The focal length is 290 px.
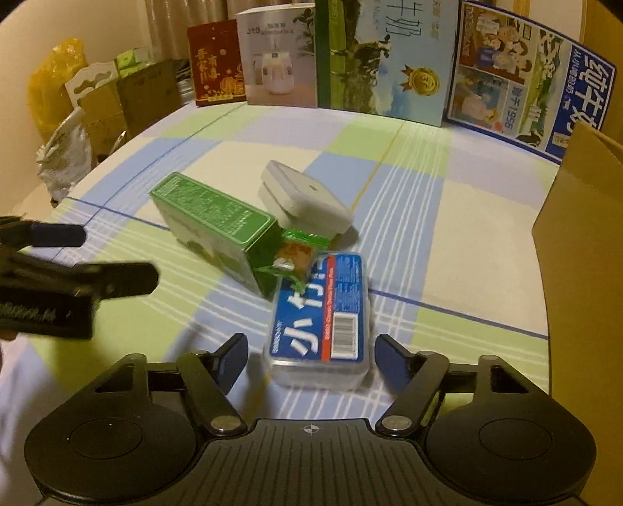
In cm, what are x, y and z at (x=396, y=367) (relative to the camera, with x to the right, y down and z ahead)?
(3.4, 3.8, 10.6)

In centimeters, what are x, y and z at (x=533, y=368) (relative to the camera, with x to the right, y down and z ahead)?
(15.3, 6.8, 14.9)

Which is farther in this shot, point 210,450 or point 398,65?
point 398,65

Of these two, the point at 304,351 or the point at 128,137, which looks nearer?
the point at 304,351

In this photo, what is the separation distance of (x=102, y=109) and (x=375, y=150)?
3.536 ft

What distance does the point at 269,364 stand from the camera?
142 mm

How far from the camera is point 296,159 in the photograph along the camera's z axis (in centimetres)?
31.8

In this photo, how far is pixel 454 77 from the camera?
1.107 feet

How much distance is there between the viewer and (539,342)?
0.160 meters

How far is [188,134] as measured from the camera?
1.297 feet

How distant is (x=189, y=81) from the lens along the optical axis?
3.546 feet

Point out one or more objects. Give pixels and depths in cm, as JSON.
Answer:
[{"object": "snack packet", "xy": [294, 253], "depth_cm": 16.8}, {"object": "blue-labelled plastic box", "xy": [321, 315], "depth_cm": 15.4}]

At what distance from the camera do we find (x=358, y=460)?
47mm

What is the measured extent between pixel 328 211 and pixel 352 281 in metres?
0.054

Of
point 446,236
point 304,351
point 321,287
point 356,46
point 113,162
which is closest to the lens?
point 304,351

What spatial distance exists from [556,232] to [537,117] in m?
0.288

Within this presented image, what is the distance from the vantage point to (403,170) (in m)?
0.297

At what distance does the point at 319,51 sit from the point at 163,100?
0.987m
